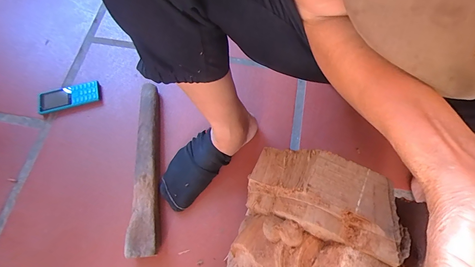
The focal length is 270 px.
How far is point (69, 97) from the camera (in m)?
0.584
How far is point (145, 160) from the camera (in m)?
0.498
